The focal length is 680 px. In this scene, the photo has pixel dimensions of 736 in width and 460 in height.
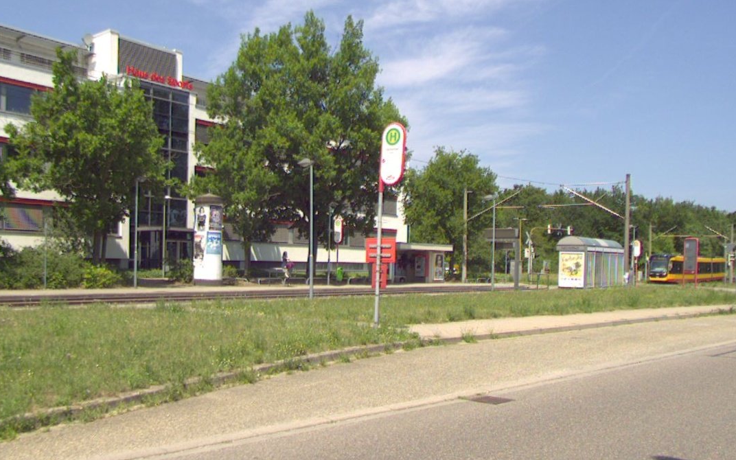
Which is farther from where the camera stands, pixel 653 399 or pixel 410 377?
pixel 410 377

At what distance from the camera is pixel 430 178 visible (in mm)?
54559

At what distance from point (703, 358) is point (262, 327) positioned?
8019mm

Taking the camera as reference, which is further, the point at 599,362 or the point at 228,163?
the point at 228,163

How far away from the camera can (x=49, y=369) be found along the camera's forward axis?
7295 millimetres

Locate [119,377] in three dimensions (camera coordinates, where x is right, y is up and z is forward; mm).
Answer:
(-2768, -1574, 7220)

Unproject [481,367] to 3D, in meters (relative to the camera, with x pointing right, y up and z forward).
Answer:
(1.72, -2.06, 10.82)

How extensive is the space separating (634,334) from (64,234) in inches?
1106

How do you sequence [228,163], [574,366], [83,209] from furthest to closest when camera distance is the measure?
[228,163] > [83,209] > [574,366]

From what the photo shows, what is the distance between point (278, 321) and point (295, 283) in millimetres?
24457

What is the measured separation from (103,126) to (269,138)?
1104cm

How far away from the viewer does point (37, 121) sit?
2913 centimetres

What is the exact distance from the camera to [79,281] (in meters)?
26.5

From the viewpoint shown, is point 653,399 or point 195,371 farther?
point 653,399

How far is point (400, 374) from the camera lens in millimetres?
9868

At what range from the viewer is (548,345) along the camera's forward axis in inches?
557

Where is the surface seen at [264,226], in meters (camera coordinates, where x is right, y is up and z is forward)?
(-6.99, 0.22, 45.47)

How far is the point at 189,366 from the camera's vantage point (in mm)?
8187

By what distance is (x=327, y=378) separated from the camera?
909 cm

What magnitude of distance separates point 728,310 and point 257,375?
22868 mm

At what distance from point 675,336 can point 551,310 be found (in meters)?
4.22

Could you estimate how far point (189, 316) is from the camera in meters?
13.1

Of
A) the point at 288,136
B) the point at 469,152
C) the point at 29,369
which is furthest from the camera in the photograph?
the point at 469,152
